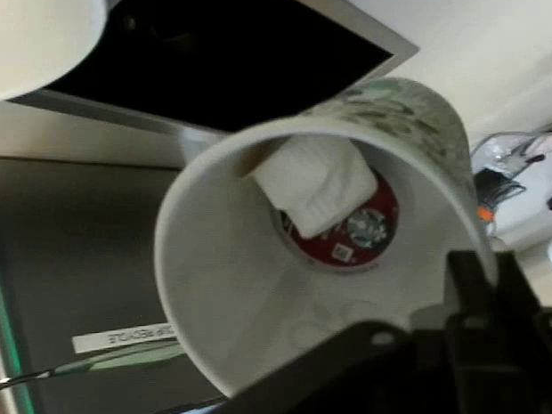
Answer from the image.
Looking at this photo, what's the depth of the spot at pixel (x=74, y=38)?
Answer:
The spot at pixel (x=74, y=38) sits about 24.6 cm away.
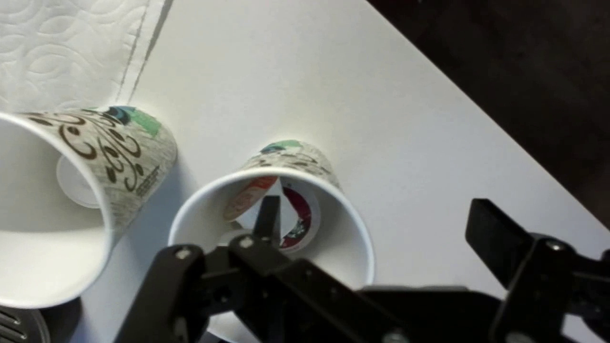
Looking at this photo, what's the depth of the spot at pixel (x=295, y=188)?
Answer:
The spot at pixel (x=295, y=188) sits about 18.6 cm away.
